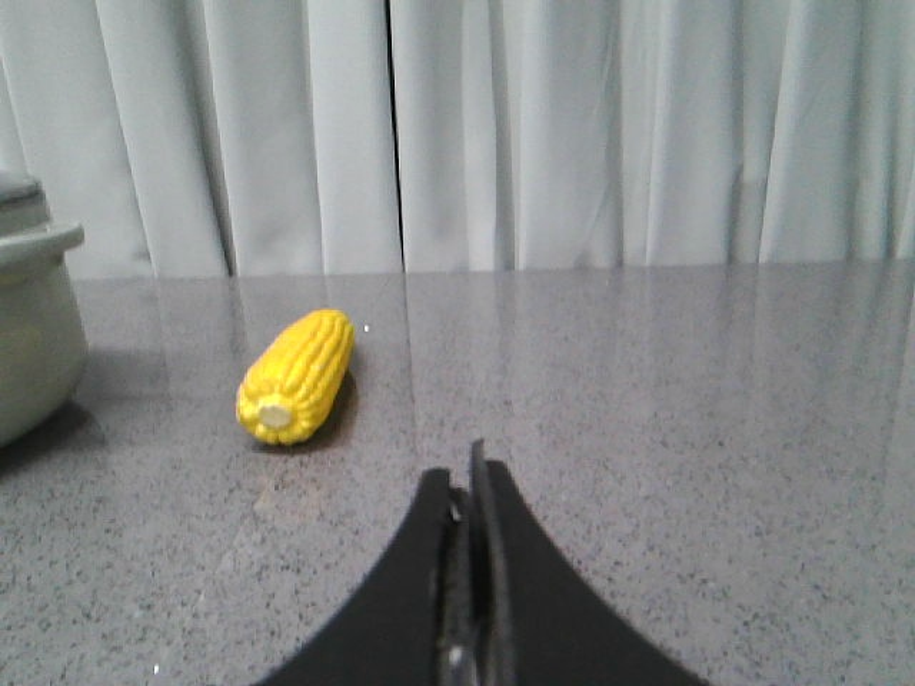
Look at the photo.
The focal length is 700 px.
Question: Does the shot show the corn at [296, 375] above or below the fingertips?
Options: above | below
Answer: above

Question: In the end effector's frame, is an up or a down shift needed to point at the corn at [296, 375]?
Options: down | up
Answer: down

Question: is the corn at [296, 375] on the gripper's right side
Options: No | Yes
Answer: No

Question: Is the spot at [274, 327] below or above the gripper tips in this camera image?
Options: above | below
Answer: above

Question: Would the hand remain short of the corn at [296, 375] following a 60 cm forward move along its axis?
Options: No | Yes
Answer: No

